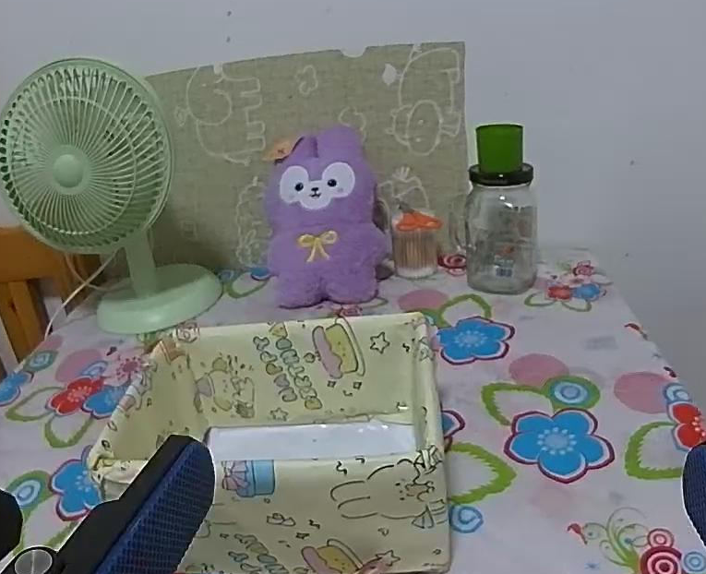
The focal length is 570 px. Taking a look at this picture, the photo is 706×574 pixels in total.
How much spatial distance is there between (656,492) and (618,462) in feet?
0.132

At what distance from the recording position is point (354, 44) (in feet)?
2.195

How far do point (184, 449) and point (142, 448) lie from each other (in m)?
0.260

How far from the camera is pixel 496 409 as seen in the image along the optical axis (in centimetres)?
43.9

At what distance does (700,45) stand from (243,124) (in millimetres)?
625

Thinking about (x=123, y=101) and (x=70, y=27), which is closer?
(x=123, y=101)

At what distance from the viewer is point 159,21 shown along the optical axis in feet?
2.217

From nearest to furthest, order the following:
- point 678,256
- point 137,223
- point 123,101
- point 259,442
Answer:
point 259,442, point 123,101, point 137,223, point 678,256

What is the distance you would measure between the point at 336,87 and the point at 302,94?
0.148 ft

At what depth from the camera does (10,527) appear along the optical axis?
130 millimetres

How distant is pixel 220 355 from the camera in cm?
41.3

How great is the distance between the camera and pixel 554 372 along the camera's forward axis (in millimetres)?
474

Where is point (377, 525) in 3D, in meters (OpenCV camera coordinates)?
(0.010, 0.125, 0.281)

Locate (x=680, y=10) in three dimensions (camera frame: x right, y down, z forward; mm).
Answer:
(417, -370, 593)

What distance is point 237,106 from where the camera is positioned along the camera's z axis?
2.347 feet

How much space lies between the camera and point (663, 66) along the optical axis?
62.8cm

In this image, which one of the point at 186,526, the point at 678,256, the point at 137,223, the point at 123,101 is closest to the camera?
the point at 186,526

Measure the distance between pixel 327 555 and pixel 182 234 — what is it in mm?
593

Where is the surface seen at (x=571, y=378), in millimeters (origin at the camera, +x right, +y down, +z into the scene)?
(187, 81, 461)

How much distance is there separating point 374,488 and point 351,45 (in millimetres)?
567

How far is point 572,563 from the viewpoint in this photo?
11.33 inches

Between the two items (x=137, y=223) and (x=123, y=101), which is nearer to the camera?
(x=123, y=101)

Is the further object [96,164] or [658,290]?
[658,290]
